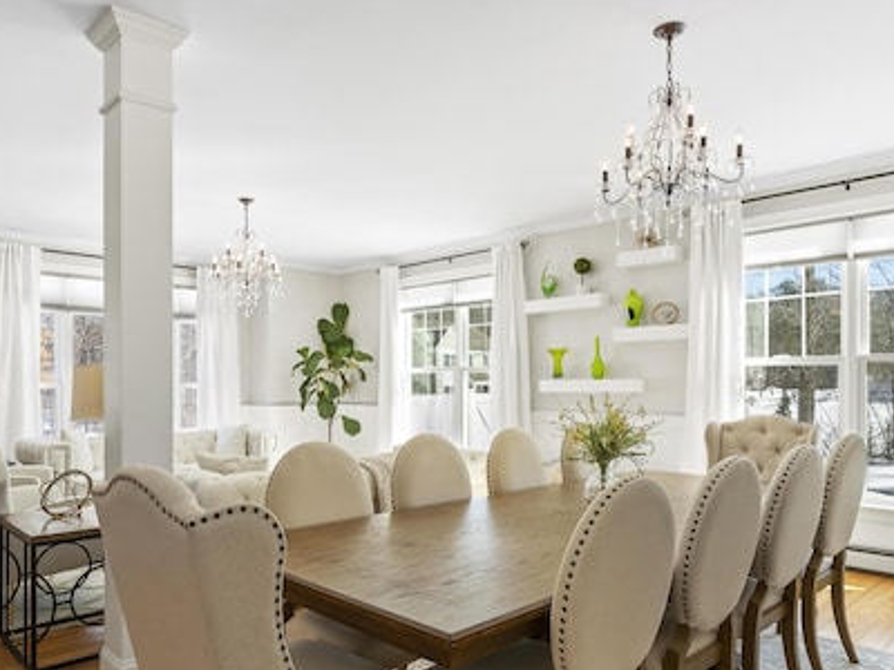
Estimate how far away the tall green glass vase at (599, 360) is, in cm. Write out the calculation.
Edges: (596, 335), (596, 380)
Actual size ≈ 36.7 cm
Size in pixels = 380 - 335 = 45 px
Focal length ≈ 690 px
Distance from the camera = focal length * actual size / size in pixels = 690 * 36.7 / 45 = 562.7 cm
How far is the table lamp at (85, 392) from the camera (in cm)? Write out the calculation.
Edges: (87, 364), (87, 423)
Actual size ≈ 25.8 cm
Size in pixels = 423 - 364 = 59 px
Distance from the camera = focal length * actual size / size in pixels = 690 * 25.8 / 59 = 301.7 cm
